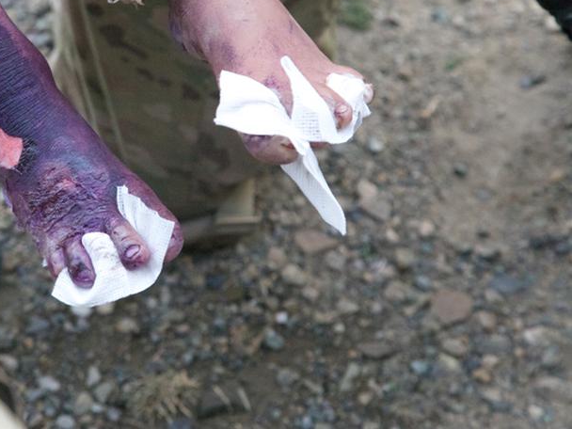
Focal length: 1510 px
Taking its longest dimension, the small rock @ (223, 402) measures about 38 mm.
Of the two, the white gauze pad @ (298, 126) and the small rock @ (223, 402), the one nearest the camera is the white gauze pad.
